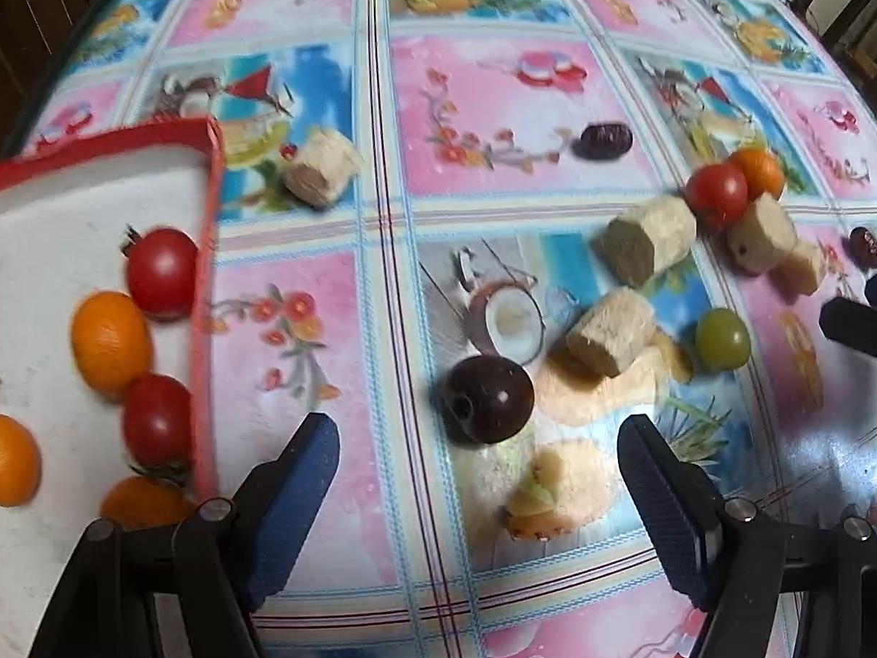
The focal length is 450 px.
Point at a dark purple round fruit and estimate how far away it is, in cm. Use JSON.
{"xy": [489, 397], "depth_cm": 12.7}
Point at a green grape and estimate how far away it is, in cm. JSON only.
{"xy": [722, 334], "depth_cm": 15.3}
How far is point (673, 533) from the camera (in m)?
0.076
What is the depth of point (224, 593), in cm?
4.9
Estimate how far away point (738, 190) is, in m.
0.176
